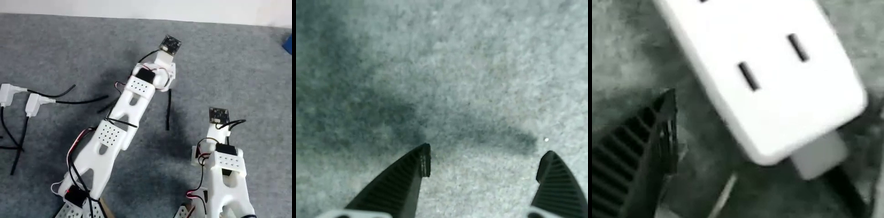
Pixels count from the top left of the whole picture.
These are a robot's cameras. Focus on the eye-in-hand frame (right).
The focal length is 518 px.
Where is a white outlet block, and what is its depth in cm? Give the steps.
Location: (758, 50)
Opposite edges: (705, 90), (827, 20)
Span in pixels = √((827 - 705)² + (90 - 20)²) = 141 px
True span ≈ 3.0 cm
Distance from the camera = focal length × true span / span in pixels = 518 × 3.0 / 141 = 11.0 cm
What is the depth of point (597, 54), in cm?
13.0
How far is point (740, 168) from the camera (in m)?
0.122
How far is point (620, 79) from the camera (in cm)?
12.9
